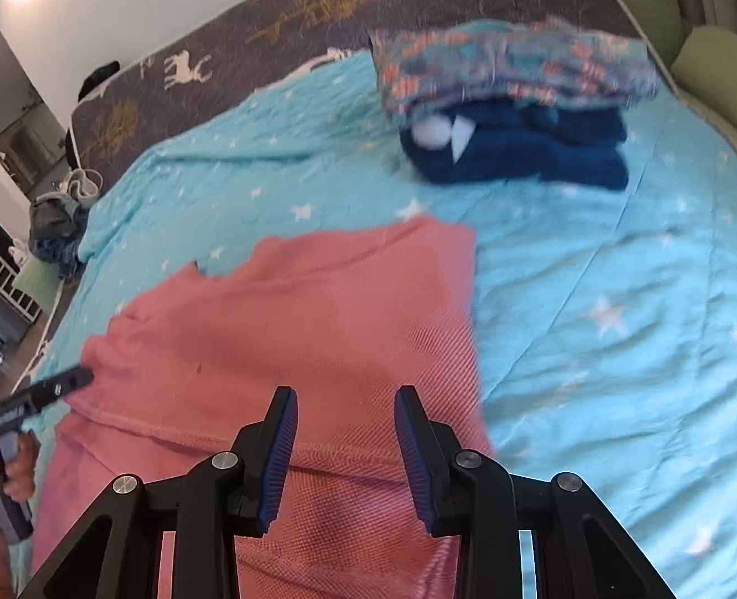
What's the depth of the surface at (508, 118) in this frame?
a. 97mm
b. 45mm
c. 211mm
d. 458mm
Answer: c
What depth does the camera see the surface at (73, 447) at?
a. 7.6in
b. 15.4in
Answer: a
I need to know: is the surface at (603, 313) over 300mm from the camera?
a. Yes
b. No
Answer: b
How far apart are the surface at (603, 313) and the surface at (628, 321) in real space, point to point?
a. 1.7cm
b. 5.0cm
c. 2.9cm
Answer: a
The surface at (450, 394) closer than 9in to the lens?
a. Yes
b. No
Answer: a
